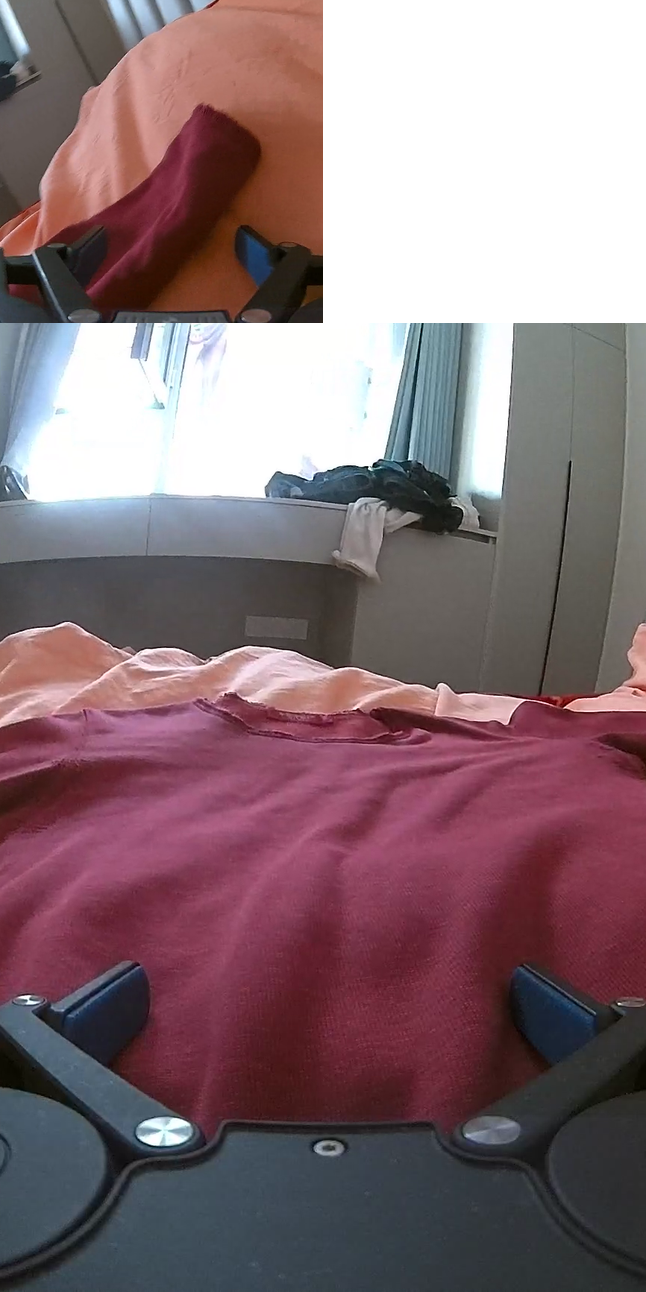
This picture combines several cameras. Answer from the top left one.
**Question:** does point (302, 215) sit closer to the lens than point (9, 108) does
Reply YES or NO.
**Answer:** YES

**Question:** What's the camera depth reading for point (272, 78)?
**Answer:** 198 mm

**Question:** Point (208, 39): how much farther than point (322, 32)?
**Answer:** 82 mm

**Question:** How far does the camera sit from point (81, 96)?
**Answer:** 1670 mm

